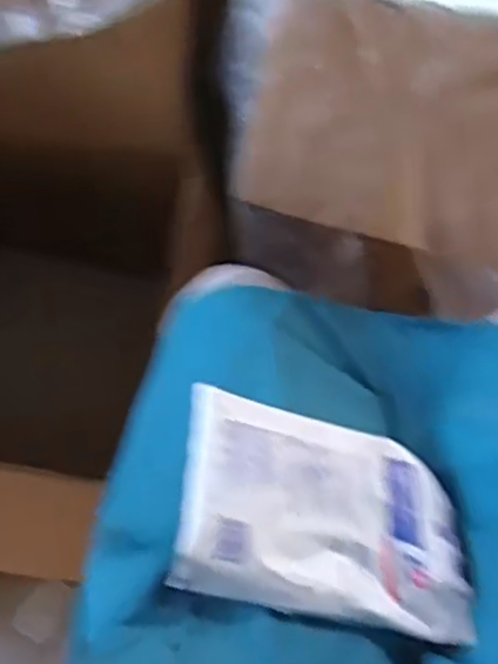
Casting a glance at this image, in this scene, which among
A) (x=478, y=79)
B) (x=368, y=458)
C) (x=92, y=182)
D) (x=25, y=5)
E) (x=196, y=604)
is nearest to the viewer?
(x=196, y=604)

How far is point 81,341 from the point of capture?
1083 mm

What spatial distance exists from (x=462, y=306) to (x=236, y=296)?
0.874 feet

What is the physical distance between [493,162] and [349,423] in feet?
0.851

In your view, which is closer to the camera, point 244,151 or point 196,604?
point 196,604

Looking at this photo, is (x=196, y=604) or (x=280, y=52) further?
(x=280, y=52)

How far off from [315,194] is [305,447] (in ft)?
0.916

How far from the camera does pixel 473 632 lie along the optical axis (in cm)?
49.0

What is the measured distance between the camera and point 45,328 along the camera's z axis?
106.7cm

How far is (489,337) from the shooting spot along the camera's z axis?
588mm

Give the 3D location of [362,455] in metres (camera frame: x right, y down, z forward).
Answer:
(0.076, 0.082, 0.526)

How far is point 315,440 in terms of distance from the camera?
20.13 inches

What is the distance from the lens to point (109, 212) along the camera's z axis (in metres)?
1.060

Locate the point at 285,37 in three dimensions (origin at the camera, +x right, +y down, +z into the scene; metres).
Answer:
(0.031, -0.245, 0.655)

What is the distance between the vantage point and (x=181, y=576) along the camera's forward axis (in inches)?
17.28

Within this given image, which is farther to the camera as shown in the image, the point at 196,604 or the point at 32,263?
the point at 32,263

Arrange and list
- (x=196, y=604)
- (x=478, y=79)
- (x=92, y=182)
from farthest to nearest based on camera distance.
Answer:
(x=92, y=182) → (x=478, y=79) → (x=196, y=604)

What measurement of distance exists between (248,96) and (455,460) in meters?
0.359

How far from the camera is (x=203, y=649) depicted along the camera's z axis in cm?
43.6

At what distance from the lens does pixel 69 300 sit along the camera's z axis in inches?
42.21

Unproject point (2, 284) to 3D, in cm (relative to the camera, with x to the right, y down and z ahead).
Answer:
(-32.1, -6.2, 104.2)

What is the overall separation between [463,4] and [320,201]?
0.199 m

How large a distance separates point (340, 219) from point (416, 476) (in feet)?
0.860
